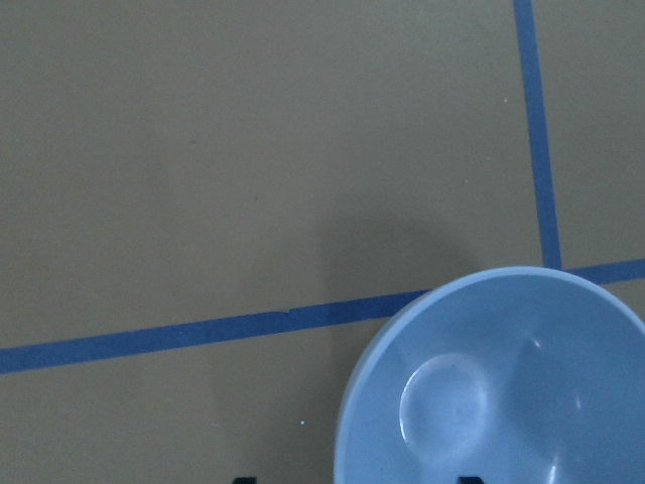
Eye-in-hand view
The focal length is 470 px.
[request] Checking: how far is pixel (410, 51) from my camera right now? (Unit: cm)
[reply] 22.1 cm
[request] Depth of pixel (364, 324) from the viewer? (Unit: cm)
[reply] 21.5 cm
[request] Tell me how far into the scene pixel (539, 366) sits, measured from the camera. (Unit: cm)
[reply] 20.6 cm
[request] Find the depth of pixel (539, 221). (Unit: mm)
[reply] 232 mm
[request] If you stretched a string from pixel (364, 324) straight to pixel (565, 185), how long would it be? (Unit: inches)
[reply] 4.9 in
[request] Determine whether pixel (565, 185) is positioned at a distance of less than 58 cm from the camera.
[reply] yes
